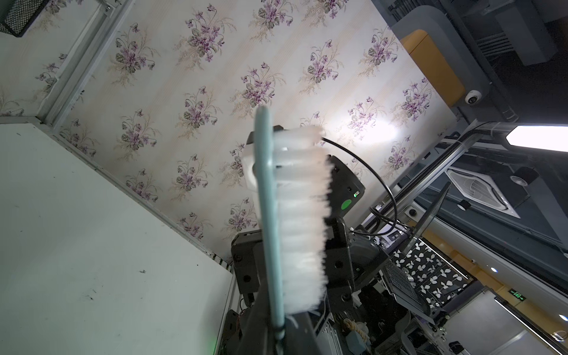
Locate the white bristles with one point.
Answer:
[300, 214]

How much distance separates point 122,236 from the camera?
0.496 m

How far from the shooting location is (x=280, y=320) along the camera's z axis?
2.70 inches

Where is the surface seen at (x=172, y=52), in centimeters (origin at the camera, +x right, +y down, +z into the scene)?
(-33.3, -35.4, 61.3)

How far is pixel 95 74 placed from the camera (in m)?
0.607

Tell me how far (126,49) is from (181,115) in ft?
0.739

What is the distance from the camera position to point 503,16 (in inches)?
58.77

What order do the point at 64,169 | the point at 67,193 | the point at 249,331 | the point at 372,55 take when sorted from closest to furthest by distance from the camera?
1. the point at 249,331
2. the point at 67,193
3. the point at 64,169
4. the point at 372,55

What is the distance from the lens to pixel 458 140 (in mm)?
695

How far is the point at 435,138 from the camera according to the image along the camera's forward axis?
77.6cm

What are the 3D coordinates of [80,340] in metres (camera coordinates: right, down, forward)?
(-0.323, 0.250, 0.321)

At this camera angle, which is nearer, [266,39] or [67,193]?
[67,193]

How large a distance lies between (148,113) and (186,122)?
4.73 inches

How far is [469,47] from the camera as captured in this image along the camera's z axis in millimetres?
1862

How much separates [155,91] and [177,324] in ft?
2.031

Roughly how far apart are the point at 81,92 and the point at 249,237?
788 mm

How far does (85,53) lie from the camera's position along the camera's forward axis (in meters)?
0.569

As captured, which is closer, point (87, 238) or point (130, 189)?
point (87, 238)
